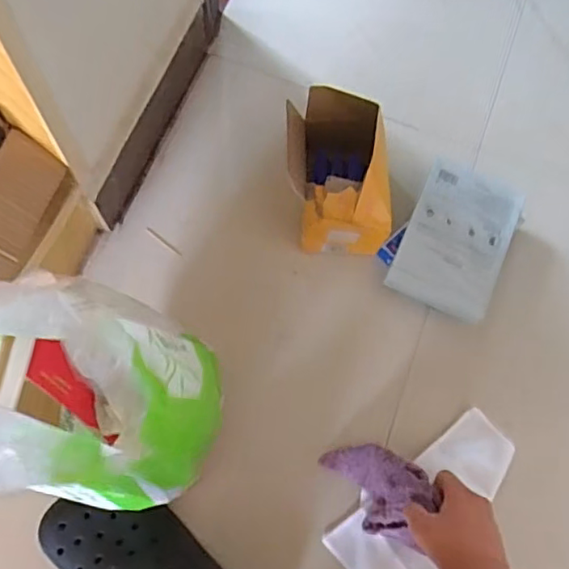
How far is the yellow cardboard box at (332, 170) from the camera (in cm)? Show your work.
Opposite edges: (332, 87), (346, 252)
Physical size: about 20.9 cm
Size in the image = sqrt((346 - 332)^2 + (252 - 87)^2) = 166 px
Focal length: about 590 px
Depth = focal length * physical size / size in the image = 590 * 20.9 / 166 = 74.3 cm
